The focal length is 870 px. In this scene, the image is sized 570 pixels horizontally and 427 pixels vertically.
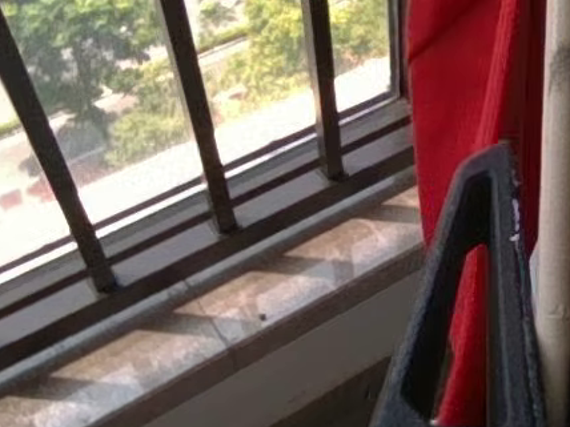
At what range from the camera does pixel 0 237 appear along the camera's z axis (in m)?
0.71

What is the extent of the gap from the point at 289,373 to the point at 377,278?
11.6 cm

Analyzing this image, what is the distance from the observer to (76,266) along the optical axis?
740 mm

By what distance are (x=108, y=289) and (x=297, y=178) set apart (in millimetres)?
180

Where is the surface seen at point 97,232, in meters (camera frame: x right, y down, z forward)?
(-0.143, 0.015, 0.756)

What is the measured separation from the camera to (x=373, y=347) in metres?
0.85

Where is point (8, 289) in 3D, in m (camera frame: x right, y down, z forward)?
(-0.203, 0.058, 0.730)

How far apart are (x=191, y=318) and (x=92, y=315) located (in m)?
0.08

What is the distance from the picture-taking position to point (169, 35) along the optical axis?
0.63 metres

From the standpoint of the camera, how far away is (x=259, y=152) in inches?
30.86

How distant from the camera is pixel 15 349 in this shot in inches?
27.93

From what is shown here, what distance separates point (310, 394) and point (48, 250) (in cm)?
27.1

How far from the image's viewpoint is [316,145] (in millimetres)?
797

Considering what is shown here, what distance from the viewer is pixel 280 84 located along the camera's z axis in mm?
745

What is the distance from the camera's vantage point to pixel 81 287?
73.1cm

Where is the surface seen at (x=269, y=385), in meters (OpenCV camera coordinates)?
(-0.007, 0.151, 0.793)
